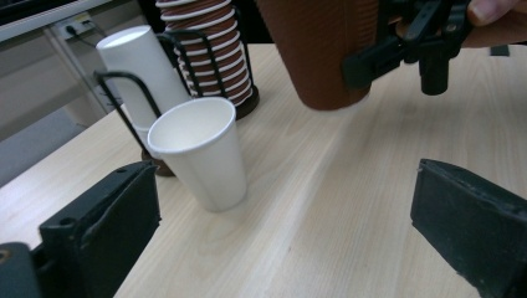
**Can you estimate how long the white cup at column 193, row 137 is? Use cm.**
10.1 centimetres.

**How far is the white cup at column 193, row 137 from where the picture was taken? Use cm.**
26.0 centimetres.

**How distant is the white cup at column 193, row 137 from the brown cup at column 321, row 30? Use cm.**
15.0 centimetres.

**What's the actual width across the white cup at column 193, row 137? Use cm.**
6.3 centimetres.

